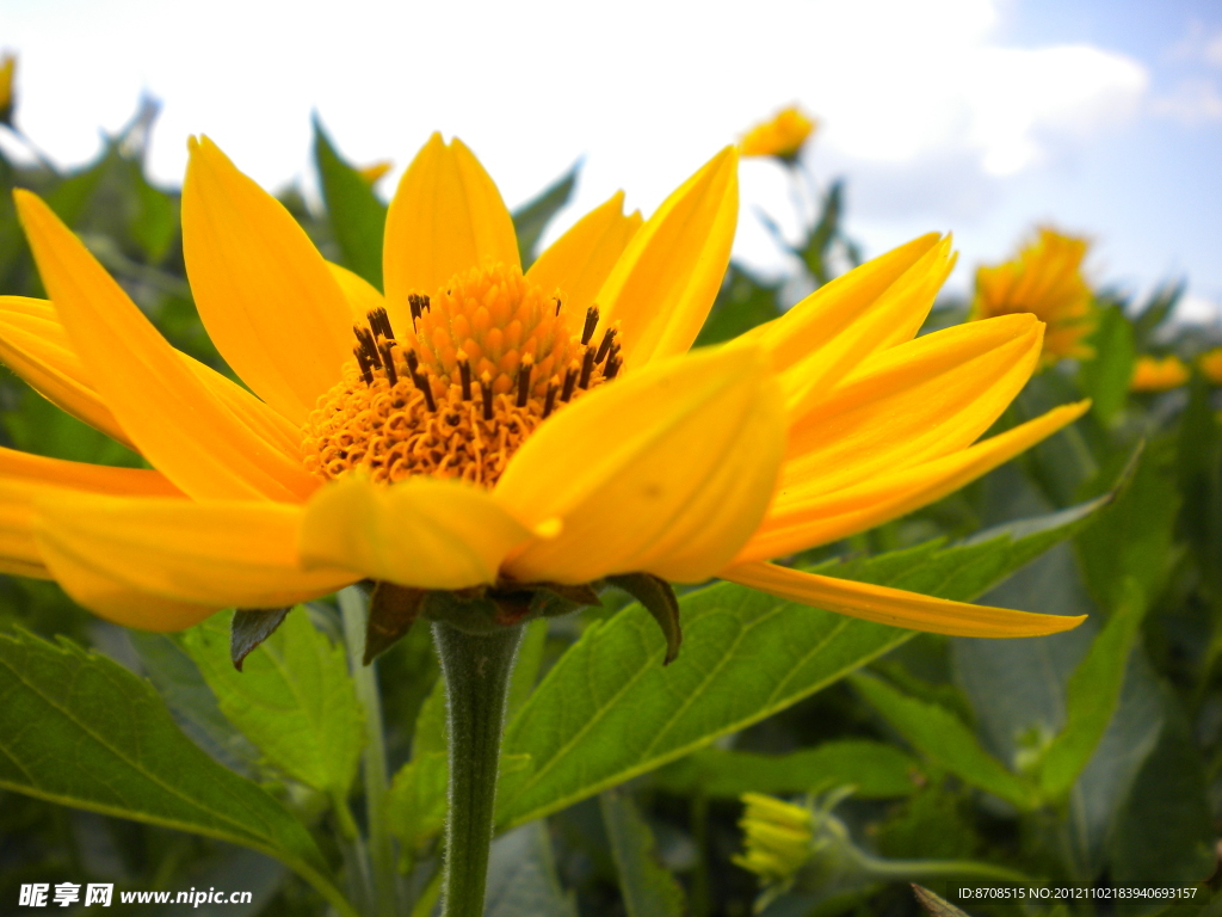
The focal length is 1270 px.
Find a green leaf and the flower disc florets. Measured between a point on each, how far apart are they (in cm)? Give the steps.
Green leaf: pixel (727, 665), depth ≈ 9.2 cm
Flower disc florets: pixel (456, 382), depth ≈ 9.3 cm
Gap in the image plane ≈ 2.9 cm
Depth gap = 9.3 − 9.2 = 0.1 cm
Distance = √(gap in the image plane² + depth gap²) = √(2.9² + 0.1²) = 2.9 cm
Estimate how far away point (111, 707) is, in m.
0.084
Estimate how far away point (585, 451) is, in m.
0.065
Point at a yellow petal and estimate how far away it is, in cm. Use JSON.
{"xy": [895, 605], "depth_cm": 7.6}
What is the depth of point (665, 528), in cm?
6.7
